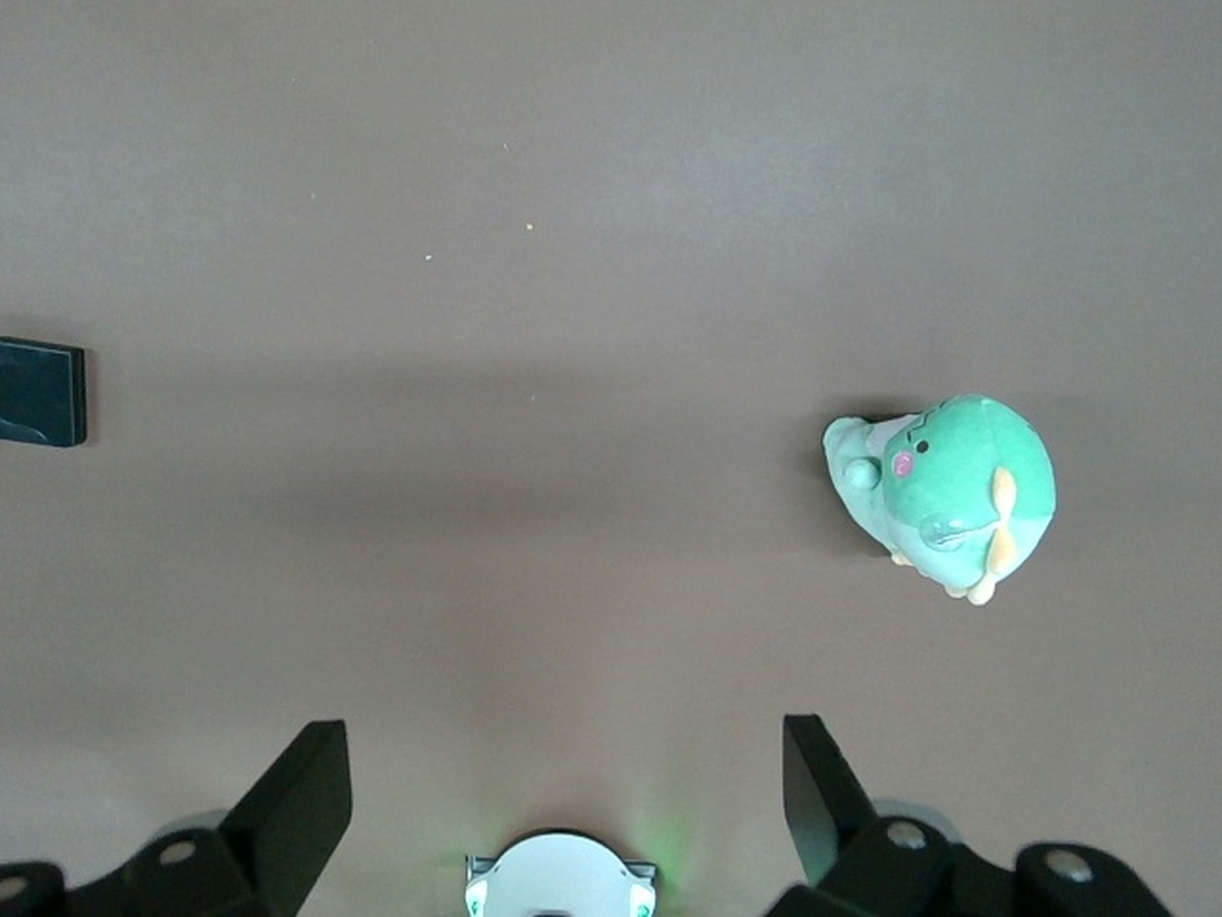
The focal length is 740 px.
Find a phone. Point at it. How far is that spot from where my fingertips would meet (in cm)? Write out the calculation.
Where the fingertips would meet: pixel (566, 730), depth ≈ 16.4 cm
Phone: pixel (39, 394), depth ≈ 59.5 cm
Ahead = object depth - fingertip depth = 59.5 - 16.4 = 43.1 cm
Right of the fingertips ≈ -45.8 cm
Down from the fingertips ≈ -11.4 cm
Distance = sqrt(ahead^2 + right^2 + down^2) = sqrt(43.1^2 + (-45.8)^2 + (-11.4)^2) = 63.9 cm
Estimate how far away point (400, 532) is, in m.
0.641
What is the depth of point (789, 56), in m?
0.540
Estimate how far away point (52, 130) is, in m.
0.560
